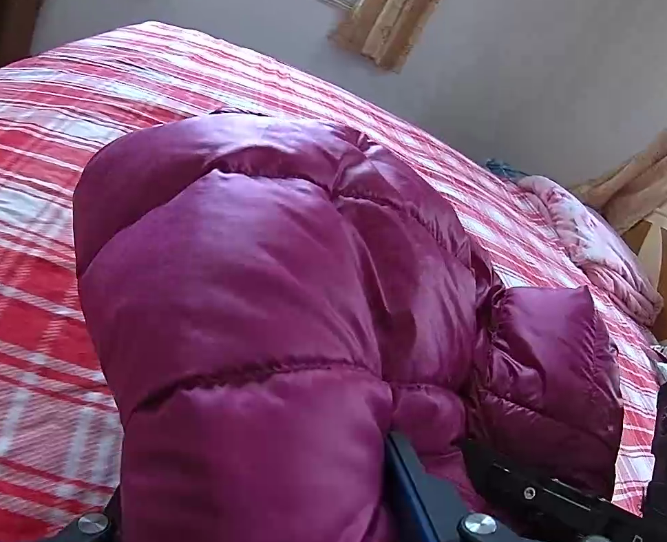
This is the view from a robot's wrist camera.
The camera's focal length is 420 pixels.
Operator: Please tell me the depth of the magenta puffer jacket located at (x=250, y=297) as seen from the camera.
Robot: I'd say 86 mm.
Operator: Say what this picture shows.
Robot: A shiny magenta puffer garment is at the gripper in front of a bed with a red and white plaid cover.
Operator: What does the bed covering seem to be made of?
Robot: Woven fabric
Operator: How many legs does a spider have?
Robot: A spider has eight legs.
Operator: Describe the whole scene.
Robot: A quilted, shiny magenta garment fills the middle of the view, with dark gripper parts along the bottom edge. Behind it is a bed with a red and white plaid cover, and a pink patterned blanket lies bunched up on the right. A plain pale wall and some tan hanging fabric are in the background.
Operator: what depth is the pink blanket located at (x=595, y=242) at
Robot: 1129 mm, roughly.
